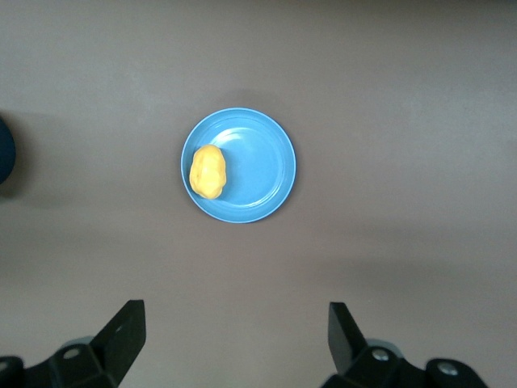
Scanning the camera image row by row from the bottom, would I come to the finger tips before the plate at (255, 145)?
yes
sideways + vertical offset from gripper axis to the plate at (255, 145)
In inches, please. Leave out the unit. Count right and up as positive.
0.2, 4.0
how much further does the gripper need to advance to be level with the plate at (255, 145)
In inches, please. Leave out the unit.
15.7
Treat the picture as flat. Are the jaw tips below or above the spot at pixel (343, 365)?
above
